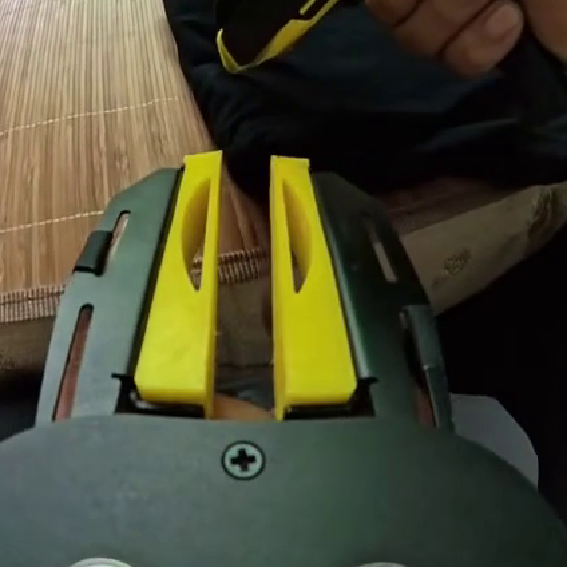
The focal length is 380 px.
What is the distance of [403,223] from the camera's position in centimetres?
19.0

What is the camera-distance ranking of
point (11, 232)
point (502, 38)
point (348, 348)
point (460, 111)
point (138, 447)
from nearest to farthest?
point (138, 447)
point (348, 348)
point (502, 38)
point (11, 232)
point (460, 111)

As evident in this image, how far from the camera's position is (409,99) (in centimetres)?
19.1

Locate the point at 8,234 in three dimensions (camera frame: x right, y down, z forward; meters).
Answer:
(-0.132, -0.015, 0.152)

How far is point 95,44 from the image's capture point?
7.41 inches

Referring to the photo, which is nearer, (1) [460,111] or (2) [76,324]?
(2) [76,324]

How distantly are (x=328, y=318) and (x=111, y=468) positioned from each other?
0.05m

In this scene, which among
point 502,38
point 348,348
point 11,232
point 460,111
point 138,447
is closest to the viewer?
point 138,447

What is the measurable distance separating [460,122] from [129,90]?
0.638 ft

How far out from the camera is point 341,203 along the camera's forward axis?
0.10 metres

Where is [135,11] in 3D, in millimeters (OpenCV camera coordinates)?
(-103, -184, 201)

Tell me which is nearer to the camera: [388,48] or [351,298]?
[351,298]

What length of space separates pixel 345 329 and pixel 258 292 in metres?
0.10

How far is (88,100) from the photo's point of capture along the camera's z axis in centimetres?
17.7

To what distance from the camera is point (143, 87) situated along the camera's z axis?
0.18 metres

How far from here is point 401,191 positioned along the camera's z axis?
0.631 ft

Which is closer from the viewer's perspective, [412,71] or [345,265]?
[345,265]

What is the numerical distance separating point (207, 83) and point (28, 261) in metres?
0.13

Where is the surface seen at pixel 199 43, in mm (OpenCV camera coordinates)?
(-48, -137, 185)

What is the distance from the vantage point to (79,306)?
2.93 inches

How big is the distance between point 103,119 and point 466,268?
25.2cm

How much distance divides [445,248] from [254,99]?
0.465 feet

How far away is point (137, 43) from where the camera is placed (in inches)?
7.61
